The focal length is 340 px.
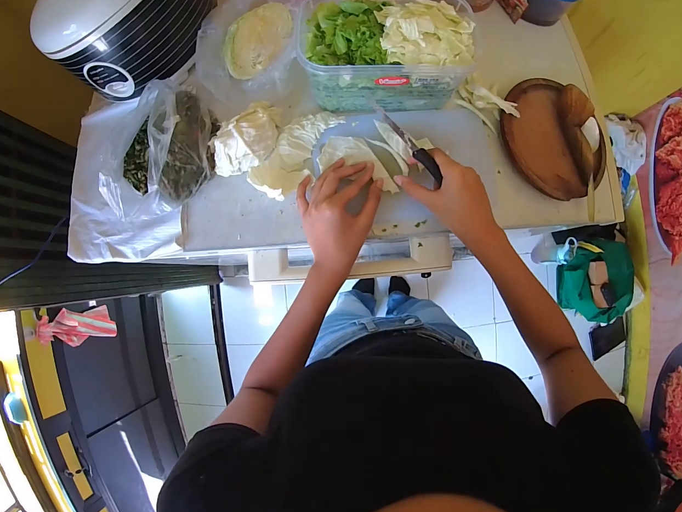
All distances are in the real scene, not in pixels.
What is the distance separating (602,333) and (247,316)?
1672mm

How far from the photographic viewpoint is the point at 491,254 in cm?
35.6

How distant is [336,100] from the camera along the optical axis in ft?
1.308

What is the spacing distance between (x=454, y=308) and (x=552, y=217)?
981 millimetres

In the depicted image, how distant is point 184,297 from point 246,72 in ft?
3.848

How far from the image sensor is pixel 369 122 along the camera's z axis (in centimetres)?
42.6

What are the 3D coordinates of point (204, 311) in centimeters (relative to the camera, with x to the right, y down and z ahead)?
(-58.5, 24.0, 135.1)

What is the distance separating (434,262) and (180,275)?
2.941ft

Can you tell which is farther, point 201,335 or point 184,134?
point 201,335

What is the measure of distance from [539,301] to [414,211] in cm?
19.8

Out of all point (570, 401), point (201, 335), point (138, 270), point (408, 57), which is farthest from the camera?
point (201, 335)

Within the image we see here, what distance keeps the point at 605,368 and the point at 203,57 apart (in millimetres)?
1959

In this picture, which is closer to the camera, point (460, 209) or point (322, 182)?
point (460, 209)

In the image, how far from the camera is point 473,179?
0.350m

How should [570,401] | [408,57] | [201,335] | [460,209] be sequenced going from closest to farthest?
[570,401], [408,57], [460,209], [201,335]

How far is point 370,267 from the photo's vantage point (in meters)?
0.466

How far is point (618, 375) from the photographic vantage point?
1230 mm

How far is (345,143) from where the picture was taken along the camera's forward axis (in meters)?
0.421

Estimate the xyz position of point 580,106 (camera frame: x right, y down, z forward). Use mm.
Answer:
(345, -215, 361)

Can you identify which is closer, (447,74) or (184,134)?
(447,74)

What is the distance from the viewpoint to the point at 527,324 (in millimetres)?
362

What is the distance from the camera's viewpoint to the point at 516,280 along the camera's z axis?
0.353m

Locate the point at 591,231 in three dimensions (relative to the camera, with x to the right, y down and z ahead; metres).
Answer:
(1.083, -0.090, 1.171)
